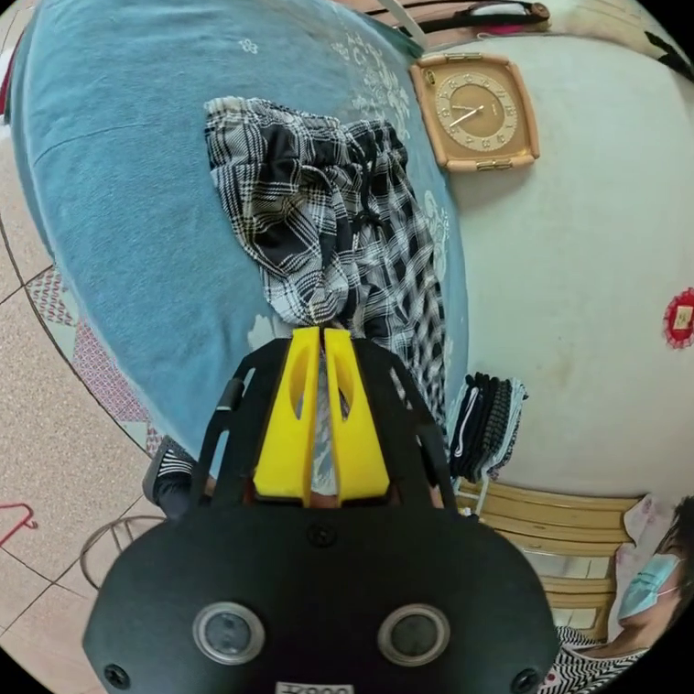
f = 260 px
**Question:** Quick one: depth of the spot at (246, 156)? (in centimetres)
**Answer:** 19.3 cm

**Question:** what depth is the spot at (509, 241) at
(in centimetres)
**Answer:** 104.9 cm

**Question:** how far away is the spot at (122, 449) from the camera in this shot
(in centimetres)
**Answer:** 63.2 cm

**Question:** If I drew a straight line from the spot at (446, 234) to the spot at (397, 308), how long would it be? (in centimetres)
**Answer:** 63.4 cm

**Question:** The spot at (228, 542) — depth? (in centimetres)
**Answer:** 4.4 cm

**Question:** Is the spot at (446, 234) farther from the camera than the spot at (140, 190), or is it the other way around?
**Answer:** The spot at (446, 234)

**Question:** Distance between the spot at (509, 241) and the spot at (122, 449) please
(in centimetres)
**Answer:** 182.5 cm

